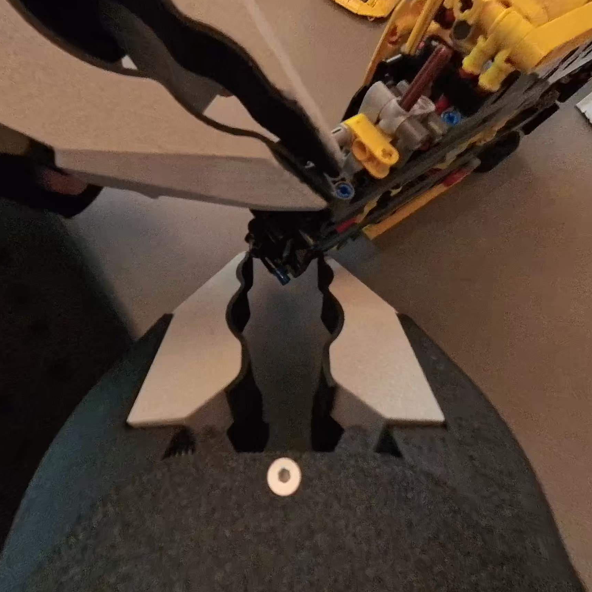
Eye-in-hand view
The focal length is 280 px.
[INFO] farther of the surface at column 172, row 122 and the surface at column 327, row 424: The surface at column 327, row 424
[INFO] farther of the surface at column 196, row 418 and the surface at column 128, row 306: The surface at column 128, row 306
[INFO] farther of the surface at column 561, row 428 and the surface at column 143, row 183: The surface at column 561, row 428
